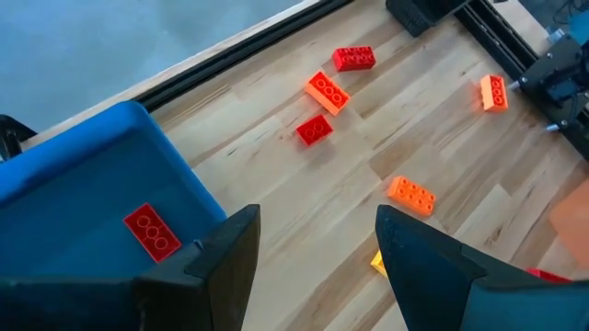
Query: Estimate depth: the long orange block @ 408,193. Reply in plain English.
Result: The scene depth at the long orange block @ 408,193 is 43.3 centimetres.
Query: Check the distance from my fingertips to the small red block @ 160,243. Reply in plain English.
Result: The small red block @ 160,243 sits 28.8 centimetres from the gripper's fingertips.
Query: side-to-side offset of the long orange block @ 408,193 from fingertips
Reply in plain English.
Result: The sideways correction needed to align the end effector with the long orange block @ 408,193 is 15.1 centimetres right.
